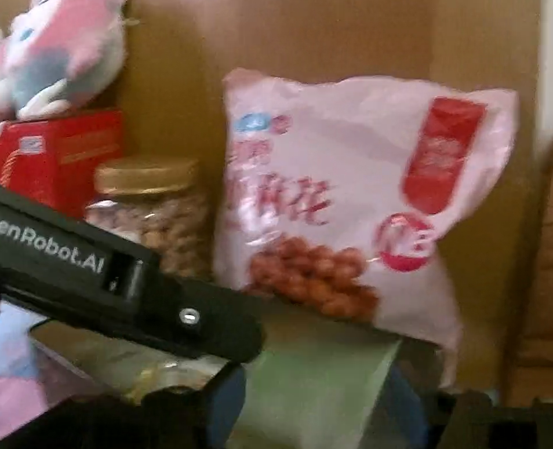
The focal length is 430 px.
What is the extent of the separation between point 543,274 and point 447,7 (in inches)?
9.10

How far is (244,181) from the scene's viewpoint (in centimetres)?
34.2

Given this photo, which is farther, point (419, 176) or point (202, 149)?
point (202, 149)

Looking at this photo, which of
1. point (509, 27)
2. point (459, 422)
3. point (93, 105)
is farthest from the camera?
point (93, 105)

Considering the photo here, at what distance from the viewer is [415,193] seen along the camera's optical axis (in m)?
0.30

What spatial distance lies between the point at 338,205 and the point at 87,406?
0.810 feet

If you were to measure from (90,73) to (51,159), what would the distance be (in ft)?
0.33

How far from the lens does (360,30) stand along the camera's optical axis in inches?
13.11

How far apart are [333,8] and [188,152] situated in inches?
7.77

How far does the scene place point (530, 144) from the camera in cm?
29.7

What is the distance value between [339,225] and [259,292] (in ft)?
0.27

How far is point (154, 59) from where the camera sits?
1.395 feet

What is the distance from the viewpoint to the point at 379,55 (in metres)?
0.33

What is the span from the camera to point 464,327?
335 mm

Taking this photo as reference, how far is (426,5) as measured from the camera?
305 millimetres

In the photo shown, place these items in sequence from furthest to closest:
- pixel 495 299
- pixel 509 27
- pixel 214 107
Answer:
pixel 214 107
pixel 495 299
pixel 509 27

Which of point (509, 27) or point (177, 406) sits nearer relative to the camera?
point (177, 406)

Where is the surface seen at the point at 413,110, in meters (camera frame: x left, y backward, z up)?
(-0.101, -0.308, 0.088)

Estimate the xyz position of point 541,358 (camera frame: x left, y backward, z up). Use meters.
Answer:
(-0.227, -0.309, -0.111)

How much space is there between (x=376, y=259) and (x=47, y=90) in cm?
32.6

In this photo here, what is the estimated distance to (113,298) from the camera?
10.7 cm

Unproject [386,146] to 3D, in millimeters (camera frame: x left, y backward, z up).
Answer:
(-80, -309, 58)
